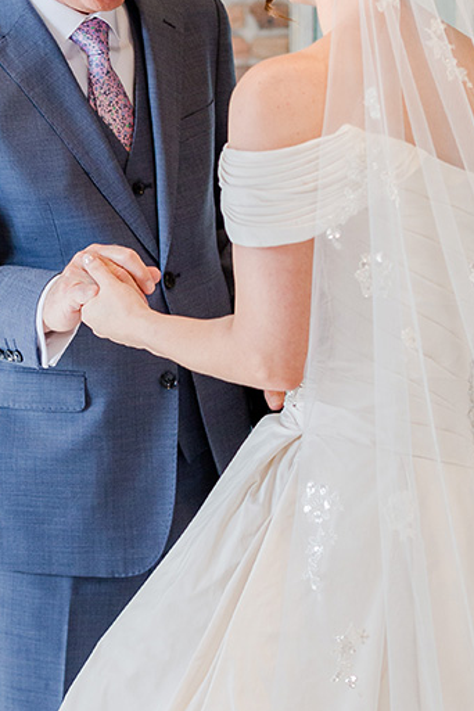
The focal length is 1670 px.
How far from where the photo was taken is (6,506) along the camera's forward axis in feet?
7.61

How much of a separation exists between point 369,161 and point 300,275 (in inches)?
5.9

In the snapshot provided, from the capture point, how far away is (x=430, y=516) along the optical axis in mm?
1843

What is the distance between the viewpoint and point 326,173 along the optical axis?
5.95ft

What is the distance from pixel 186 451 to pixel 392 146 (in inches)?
28.1

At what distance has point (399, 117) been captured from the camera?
5.96ft

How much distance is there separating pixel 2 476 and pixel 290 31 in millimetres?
2253

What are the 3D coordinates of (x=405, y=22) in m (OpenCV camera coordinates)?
(0.19, -0.37, 1.86)

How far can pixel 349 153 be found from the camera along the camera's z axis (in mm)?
1811

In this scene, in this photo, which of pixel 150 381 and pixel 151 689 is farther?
pixel 150 381

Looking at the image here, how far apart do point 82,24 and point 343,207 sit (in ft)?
2.37

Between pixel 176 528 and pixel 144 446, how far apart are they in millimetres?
131

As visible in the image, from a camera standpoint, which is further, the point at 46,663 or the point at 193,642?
the point at 46,663

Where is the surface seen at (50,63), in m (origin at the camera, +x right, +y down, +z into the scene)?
(-0.26, -0.41, 2.32)

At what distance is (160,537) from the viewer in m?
2.33

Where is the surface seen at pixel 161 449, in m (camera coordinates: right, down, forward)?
(-0.11, 0.13, 2.34)

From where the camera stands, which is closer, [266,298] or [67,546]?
[266,298]

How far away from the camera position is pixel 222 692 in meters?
1.85

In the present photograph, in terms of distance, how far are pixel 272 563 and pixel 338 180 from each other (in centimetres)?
45

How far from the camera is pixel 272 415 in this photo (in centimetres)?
212

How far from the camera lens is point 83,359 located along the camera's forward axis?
230cm
